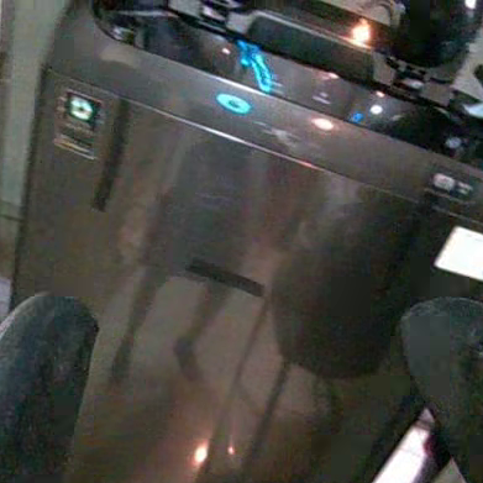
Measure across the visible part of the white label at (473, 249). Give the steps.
Physical size ≈ 4.6 cm
Endpoints: (465, 276), (479, 233)
Apparent size = √((479 - 465)² + (276 - 233)²) = 45 px
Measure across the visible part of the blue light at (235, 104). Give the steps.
Physical size ≈ 3.3 cm
Endpoints: (217, 95), (249, 111)
Apparent size = √((249 - 217)² + (111 - 95)²) = 36 px
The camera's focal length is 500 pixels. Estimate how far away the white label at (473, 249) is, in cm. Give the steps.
Depth = focal length · physical size / apparent size = 500 · 4.6 / 45 = 51.1 cm
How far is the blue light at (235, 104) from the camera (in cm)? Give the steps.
Depth = focal length · physical size / apparent size = 500 · 3.3 / 36 = 45.8 cm
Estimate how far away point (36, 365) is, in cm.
7.2
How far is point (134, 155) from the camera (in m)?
0.491
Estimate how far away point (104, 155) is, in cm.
49.5
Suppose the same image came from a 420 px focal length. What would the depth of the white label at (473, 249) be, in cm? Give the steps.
Depth = focal length · physical size / apparent size = 420 · 4.6 / 45 = 42.9 cm
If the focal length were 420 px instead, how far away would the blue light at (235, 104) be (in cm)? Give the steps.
Depth = focal length · physical size / apparent size = 420 · 3.3 / 36 = 38.5 cm
